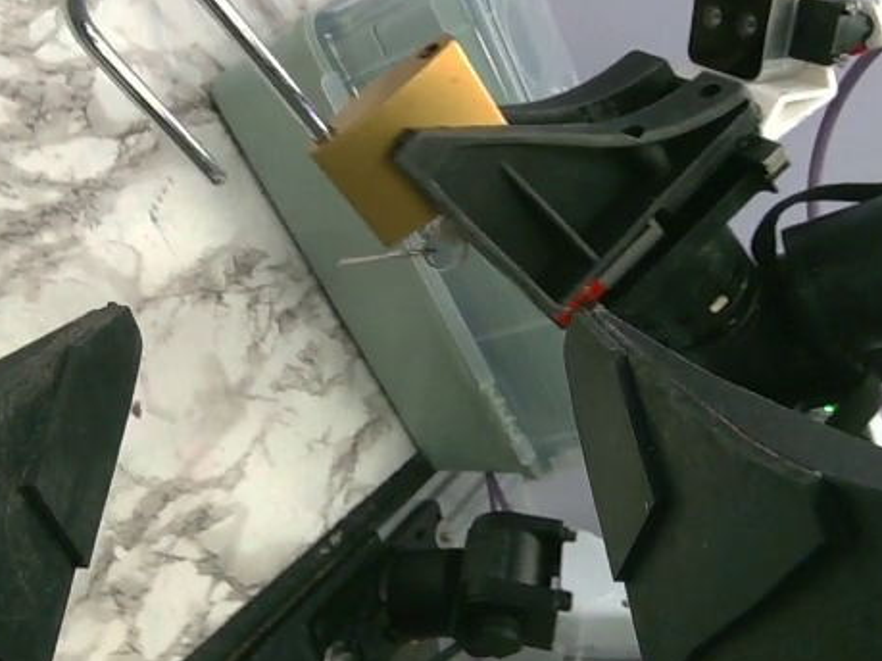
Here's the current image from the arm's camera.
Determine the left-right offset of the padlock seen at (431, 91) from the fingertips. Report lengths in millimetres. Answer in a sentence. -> In the left-right direction, the padlock seen at (431, 91) is displaced from the claw by 21 mm to the right.
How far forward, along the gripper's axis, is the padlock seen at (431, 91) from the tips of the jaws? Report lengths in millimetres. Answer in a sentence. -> The approach-axis offset between the TCP and the padlock seen at (431, 91) is 99 mm.
